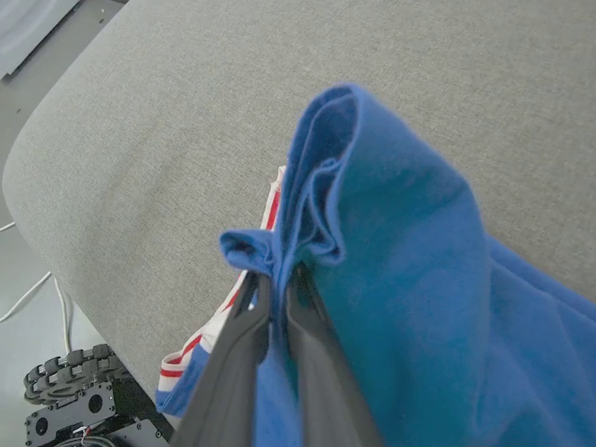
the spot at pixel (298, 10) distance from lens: 305 millimetres
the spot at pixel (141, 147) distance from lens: 290 millimetres
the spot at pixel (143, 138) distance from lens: 293 millimetres
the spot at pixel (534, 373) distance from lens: 155 millimetres
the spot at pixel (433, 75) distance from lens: 236 millimetres
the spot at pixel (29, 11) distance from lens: 1199 millimetres
